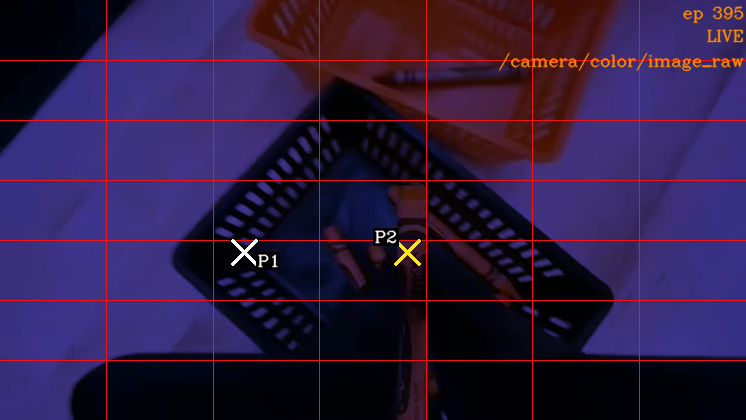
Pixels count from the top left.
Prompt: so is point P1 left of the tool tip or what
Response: yep

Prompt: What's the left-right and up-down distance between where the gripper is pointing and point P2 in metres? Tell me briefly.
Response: 0.003 m to the left and 0.012 m up to line up with point P2.

